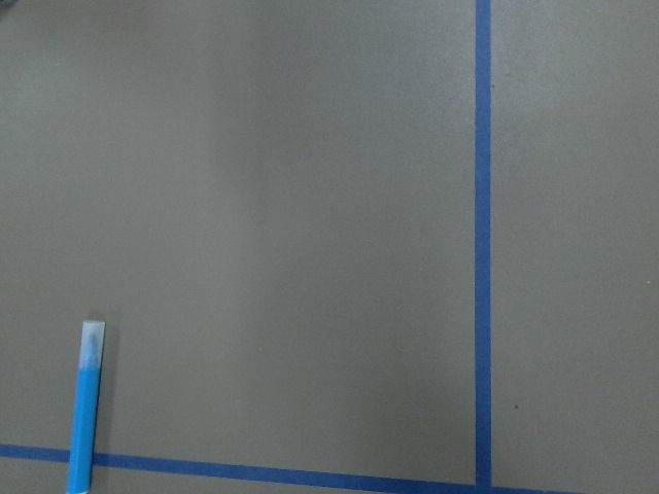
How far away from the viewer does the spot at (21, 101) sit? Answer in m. 0.397
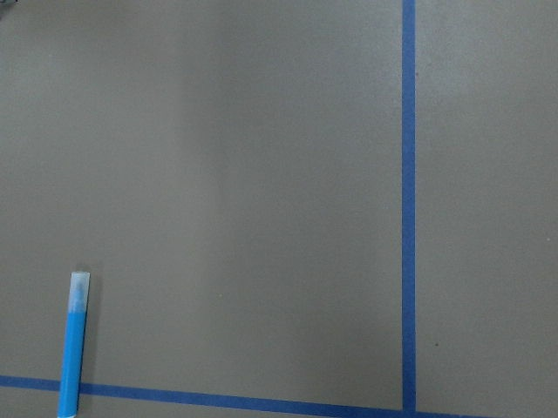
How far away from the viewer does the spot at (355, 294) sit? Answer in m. 0.325
